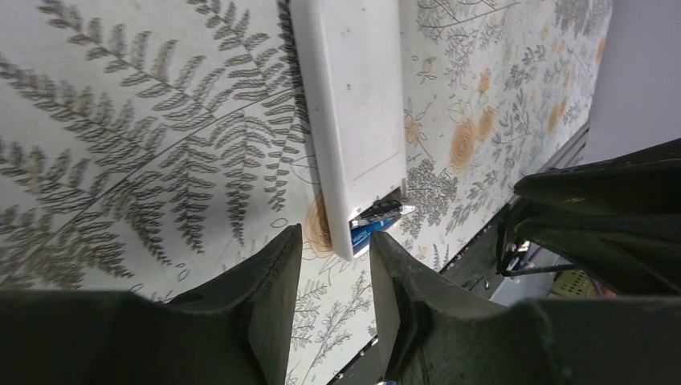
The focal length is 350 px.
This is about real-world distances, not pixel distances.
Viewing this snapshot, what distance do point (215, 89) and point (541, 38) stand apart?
356 millimetres

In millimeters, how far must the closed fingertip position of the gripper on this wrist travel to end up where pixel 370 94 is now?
67

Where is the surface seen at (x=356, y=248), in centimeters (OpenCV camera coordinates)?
(0.7, 2.8, 18.6)

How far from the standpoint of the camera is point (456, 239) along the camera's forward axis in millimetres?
318

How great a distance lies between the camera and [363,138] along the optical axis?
0.160 metres

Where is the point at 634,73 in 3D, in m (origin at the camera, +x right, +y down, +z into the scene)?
(0.487, -0.205, 0.570)

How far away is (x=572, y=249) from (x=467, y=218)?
160mm

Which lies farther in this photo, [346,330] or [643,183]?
[346,330]

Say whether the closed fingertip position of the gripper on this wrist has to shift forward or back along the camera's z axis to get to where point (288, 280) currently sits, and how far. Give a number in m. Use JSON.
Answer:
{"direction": "back", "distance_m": 0.041}

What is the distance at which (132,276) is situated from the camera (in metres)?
0.118

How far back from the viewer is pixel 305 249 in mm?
177

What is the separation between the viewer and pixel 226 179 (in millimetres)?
135

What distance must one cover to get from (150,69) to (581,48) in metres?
0.556

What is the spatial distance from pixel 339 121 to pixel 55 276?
110mm

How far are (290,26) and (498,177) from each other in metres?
0.291

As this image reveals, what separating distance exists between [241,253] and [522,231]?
0.134 meters

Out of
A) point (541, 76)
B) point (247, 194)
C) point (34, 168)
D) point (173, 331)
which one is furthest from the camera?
point (541, 76)

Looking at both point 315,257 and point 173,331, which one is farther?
point 315,257

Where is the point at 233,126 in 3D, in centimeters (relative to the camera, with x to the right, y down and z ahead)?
(-4.2, -2.7, 13.1)

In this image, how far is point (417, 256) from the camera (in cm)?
27.0

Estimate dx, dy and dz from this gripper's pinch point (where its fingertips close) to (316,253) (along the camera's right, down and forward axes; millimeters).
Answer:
(-11, 12, 35)

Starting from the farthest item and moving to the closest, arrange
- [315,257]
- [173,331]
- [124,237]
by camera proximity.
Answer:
[315,257], [124,237], [173,331]

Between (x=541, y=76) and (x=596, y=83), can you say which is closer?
(x=541, y=76)

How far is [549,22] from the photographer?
35.4 cm

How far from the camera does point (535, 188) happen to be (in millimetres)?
181

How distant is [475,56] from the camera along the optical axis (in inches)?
10.05

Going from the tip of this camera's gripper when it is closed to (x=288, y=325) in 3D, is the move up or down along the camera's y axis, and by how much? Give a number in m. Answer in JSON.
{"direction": "down", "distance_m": 0.023}
